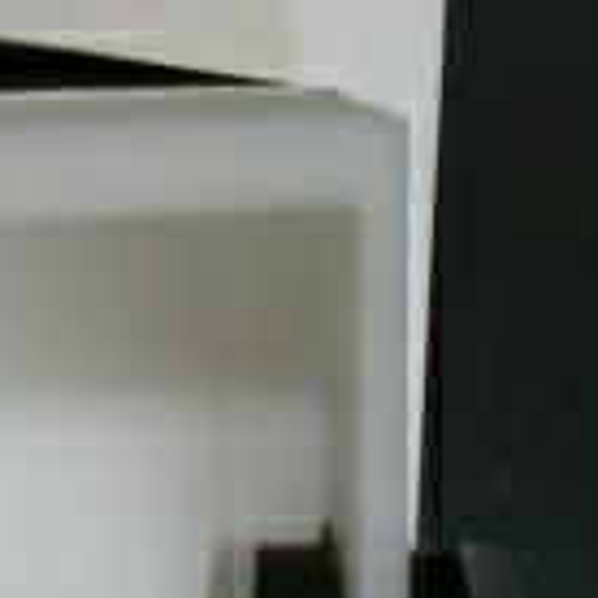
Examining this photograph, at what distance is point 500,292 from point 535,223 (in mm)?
14

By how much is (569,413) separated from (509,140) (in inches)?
1.84

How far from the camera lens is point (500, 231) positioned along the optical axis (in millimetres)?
183

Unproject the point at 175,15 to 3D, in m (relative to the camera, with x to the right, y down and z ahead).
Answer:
(-0.026, -0.033, 0.141)

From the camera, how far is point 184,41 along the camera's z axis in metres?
0.142

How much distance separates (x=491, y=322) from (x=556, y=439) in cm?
2.7

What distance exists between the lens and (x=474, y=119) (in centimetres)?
18.0

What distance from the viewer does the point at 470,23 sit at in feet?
0.580

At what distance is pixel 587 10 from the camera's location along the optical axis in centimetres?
17.9

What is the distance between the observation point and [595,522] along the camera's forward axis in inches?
7.65

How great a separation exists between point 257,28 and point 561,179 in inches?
3.55

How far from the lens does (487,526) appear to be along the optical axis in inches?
7.54

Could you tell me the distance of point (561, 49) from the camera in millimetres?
180

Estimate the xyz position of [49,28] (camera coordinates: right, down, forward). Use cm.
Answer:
(-5.1, -3.1, 13.9)

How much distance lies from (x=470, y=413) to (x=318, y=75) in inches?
2.95

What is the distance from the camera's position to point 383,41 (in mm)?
146

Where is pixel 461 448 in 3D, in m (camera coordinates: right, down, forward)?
(0.045, 0.023, 0.189)
